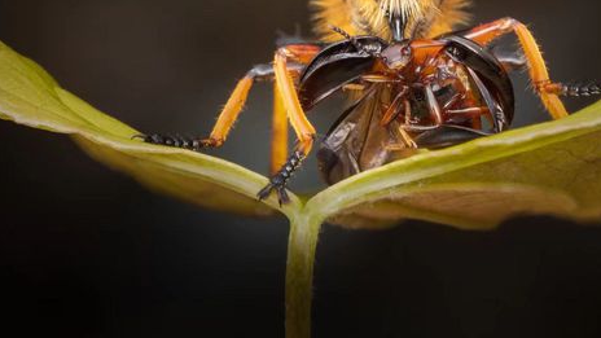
The distance from the camera to the spot at pixel column 244, row 184 comes out to 4.5 cm.
The z-distance from the camera to the green leaf located at column 380, row 194 is 4.4 cm.
From the lens, the robber fly is about 5.3 cm away.
From the lens, the spot at pixel column 363, row 12 is about 6.2 cm away.
The actual distance between the robber fly located at column 391, row 55 and the green leaf located at column 380, row 194 is close to 1.0 cm.
The picture puts the spot at pixel column 450, row 170 at a depth of 4.3 cm.
The estimated distance from the spot at pixel column 244, row 184 to the spot at pixel column 450, row 170 is 0.7 cm.
The camera is separated from the spot at pixel column 442, row 55 by 5.3 cm.
